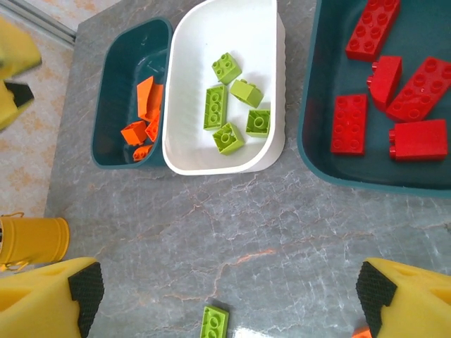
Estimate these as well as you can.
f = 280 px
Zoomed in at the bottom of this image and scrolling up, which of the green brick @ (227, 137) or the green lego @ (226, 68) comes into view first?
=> the green brick
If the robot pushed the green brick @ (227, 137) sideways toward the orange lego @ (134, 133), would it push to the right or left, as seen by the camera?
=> left
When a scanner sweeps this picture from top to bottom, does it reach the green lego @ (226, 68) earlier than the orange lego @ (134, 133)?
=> yes
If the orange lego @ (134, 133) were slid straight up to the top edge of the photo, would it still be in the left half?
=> yes
